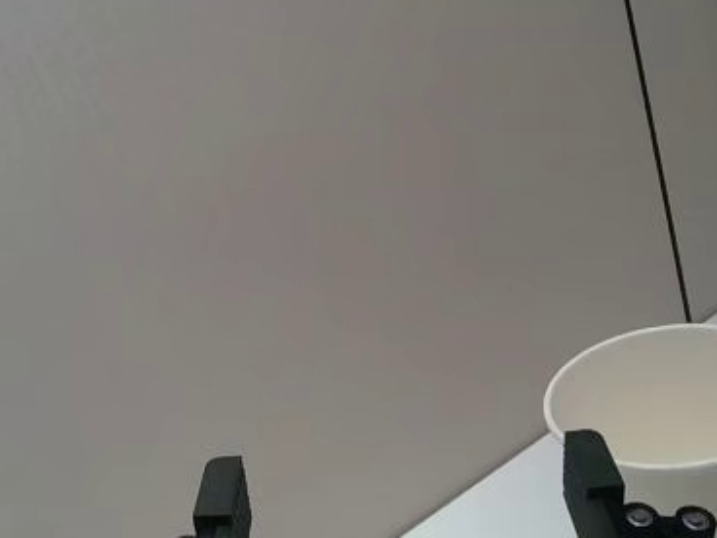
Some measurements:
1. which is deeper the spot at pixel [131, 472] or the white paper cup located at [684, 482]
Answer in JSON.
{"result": "spot at pixel [131, 472]"}
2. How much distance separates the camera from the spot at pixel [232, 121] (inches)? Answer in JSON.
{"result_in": 13.3}
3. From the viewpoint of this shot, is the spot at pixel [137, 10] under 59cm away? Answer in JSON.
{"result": true}
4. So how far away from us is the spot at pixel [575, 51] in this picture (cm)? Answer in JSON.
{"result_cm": 42.3}
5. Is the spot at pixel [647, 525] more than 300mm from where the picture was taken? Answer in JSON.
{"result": false}
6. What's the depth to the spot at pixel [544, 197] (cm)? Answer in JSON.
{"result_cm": 43.1}
